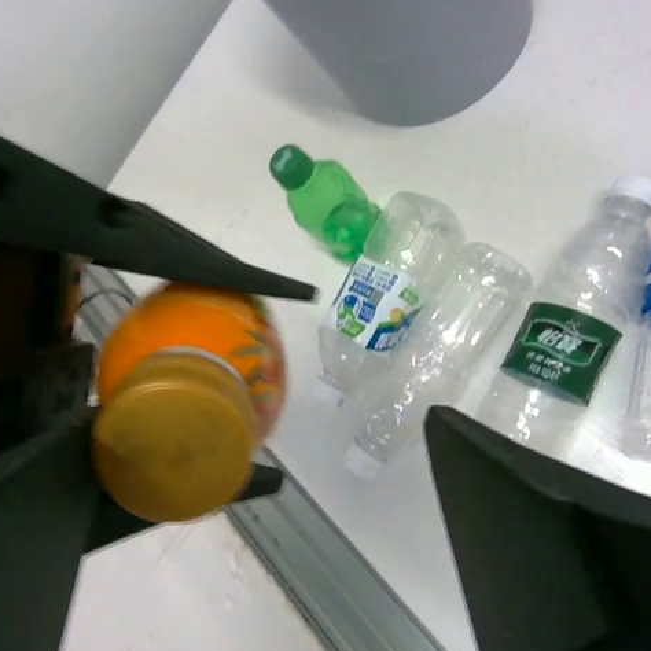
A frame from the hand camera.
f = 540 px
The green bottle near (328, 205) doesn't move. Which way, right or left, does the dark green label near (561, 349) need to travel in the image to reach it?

left

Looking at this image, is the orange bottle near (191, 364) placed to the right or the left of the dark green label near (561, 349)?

left

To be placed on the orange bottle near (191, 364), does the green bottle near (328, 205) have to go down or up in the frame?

down

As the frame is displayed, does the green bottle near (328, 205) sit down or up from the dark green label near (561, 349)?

up

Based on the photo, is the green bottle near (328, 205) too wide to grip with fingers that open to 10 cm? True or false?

false

